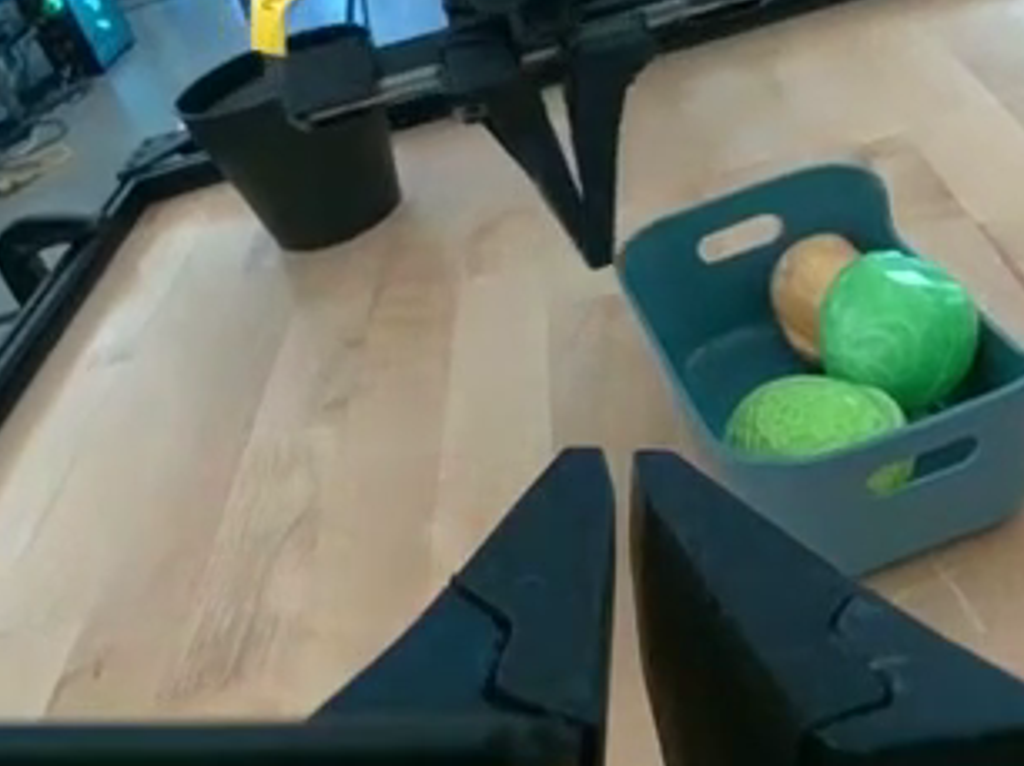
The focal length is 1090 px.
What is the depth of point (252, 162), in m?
0.605
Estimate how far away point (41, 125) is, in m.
4.587
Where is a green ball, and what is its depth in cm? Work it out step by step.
Location: (895, 319)
Opposite edges: (828, 292), (971, 364)
Size in the image = sqrt((971 - 828)^2 + (364 - 292)^2) = 160 px
True size ≈ 5.0 cm
Distance = focal length * true size / size in the image = 1090 * 5.0 / 160 = 34.1 cm
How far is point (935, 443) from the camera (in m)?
0.292
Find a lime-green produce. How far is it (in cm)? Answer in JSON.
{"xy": [804, 419], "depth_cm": 32.2}
